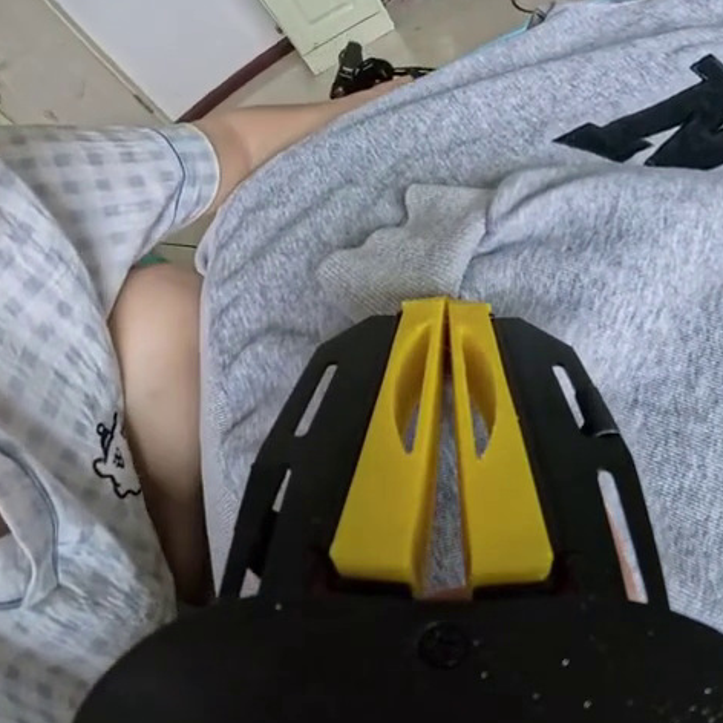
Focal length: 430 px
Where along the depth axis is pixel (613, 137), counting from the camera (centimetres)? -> about 25.4 cm
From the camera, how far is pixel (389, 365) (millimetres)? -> about 97 mm
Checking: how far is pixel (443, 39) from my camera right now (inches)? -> about 71.0 in
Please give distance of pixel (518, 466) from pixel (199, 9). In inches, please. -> about 137.1 in
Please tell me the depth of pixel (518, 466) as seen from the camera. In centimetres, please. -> about 7.2 cm
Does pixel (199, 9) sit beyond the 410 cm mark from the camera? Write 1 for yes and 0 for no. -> 0
